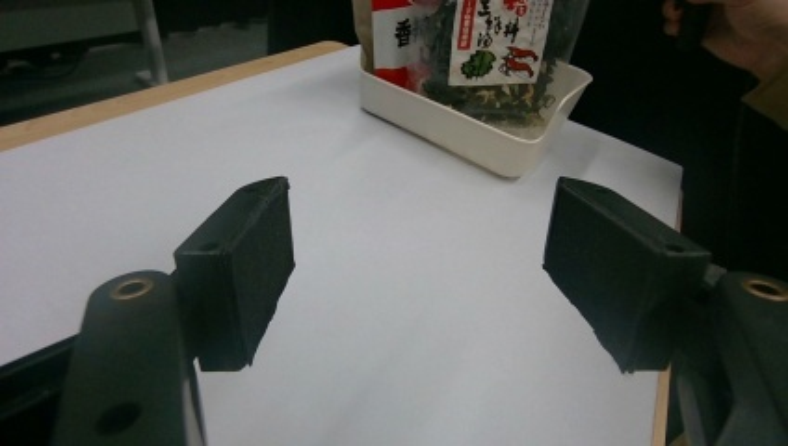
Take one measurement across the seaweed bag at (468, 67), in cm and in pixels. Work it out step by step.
Physical span ≈ 18.6 cm
Edges: (374, 67), (554, 67)
Span in the image = 554 − 374 = 180 px
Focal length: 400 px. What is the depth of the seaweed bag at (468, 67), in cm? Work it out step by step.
Depth = focal length × physical span ÷ span in the image = 400 × 18.6 ÷ 180 = 41.3 cm
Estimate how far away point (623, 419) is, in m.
0.241
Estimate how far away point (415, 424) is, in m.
0.217
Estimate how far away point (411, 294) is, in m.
0.286
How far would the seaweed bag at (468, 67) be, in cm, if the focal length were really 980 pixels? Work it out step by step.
Depth = focal length × physical span ÷ span in the image = 980 × 18.6 ÷ 180 = 101.3 cm
